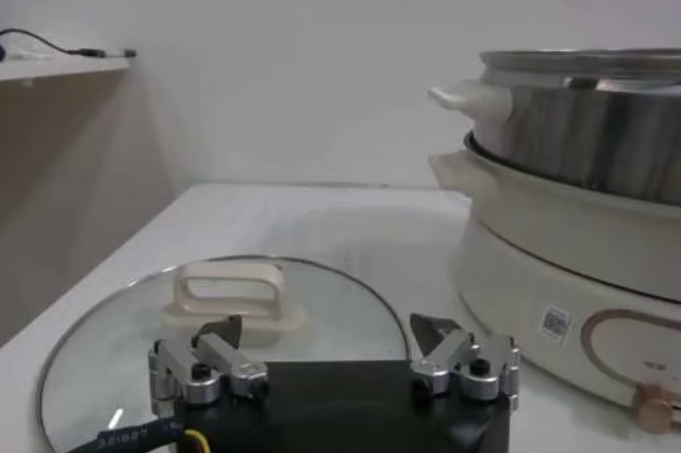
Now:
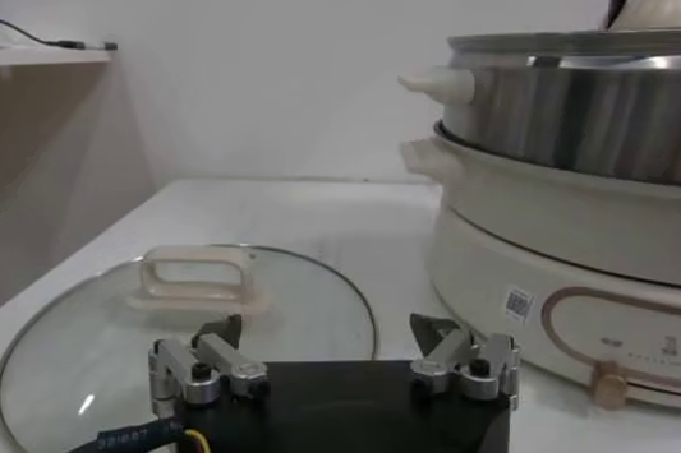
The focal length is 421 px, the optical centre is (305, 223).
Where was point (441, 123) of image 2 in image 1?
[472, 136]
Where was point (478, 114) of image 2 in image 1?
[515, 132]
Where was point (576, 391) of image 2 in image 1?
[619, 413]
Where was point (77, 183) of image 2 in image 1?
[95, 188]
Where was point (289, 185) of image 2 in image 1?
[307, 191]
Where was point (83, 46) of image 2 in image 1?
[103, 54]
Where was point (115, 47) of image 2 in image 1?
[135, 54]
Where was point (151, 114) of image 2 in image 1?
[169, 120]
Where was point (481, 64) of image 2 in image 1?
[515, 82]
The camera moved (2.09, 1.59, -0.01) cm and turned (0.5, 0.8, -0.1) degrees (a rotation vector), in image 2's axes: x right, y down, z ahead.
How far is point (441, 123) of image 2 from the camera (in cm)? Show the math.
In image 1: (472, 136)
Lens distortion: small
Corrected for the turn = (472, 136) rotated by (-0.5, -0.8, 0.1) degrees = (465, 141)
Shift in x = 465 - 441 = 24 px
Pixels from centre = 465 - 305 = 160 px
Depth = (focal length * move right - pixels from centre * move ahead) / shift = (421 * 2.09 - 160 * (-0.01)) / 24 = (879.89 - (-1.6)) / 24 = 881.49 / 24 = 36.7 cm
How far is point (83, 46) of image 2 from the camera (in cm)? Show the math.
In image 1: (103, 54)
Lens distortion: small
Corrected for the turn = (103, 54) rotated by (-0.5, -0.8, 0.1) degrees = (97, 57)
Shift in x = 97 - 83 = 14 px
Pixels from centre = 97 - 305 = -208 px
Depth = (focal length * move right - pixels from centre * move ahead) / shift = (421 * 2.09 - (-208) * (-0.01)) / 14 = (879.89 - 2.08) / 14 = 877.81 / 14 = 62.7 cm
